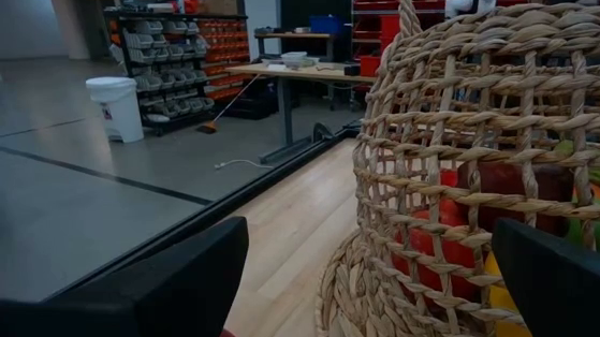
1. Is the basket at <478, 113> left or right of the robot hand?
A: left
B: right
B
